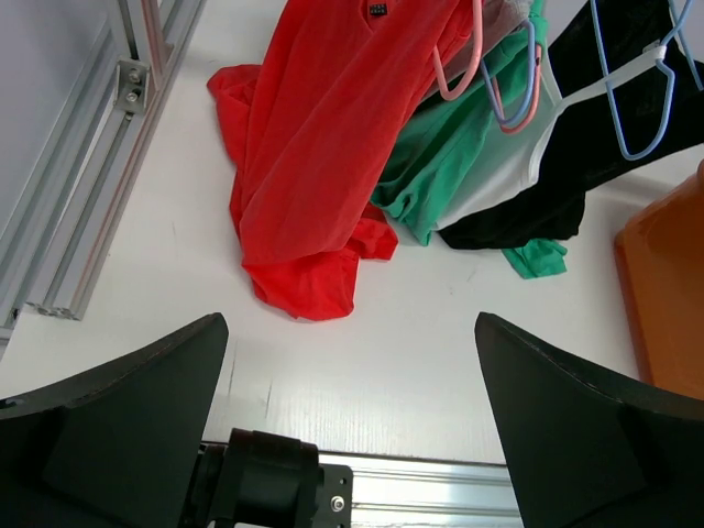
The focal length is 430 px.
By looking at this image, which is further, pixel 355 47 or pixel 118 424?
pixel 355 47

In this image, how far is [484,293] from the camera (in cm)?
57.7

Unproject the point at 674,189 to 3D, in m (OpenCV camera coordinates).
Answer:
(0.440, -0.111, 0.586)

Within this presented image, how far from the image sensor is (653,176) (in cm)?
78.2

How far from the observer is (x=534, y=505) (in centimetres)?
10.2

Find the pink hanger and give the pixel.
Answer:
(480, 45)

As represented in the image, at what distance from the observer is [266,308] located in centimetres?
48.8

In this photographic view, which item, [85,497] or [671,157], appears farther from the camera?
[671,157]

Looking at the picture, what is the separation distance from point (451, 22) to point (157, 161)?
0.41 m

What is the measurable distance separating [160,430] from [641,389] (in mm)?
103

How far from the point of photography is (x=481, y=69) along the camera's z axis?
0.986 ft

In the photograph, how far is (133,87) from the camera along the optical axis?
0.50m

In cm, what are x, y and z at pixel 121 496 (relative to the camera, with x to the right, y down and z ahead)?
(-4.6, 4.4, 8.3)

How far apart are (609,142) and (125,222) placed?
1.721ft

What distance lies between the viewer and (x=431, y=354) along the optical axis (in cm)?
52.2

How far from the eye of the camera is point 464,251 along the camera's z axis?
0.59m

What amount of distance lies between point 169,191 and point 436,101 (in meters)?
0.33

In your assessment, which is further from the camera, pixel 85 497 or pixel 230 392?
pixel 230 392
